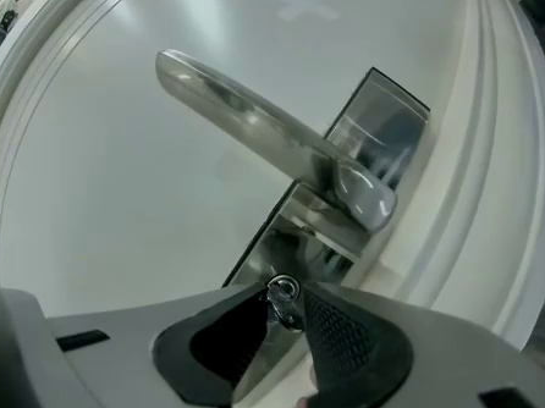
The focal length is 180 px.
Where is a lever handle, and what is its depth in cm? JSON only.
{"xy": [264, 127], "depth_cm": 7.2}
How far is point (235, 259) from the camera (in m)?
0.13
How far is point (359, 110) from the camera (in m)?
0.14
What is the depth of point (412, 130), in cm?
13.7
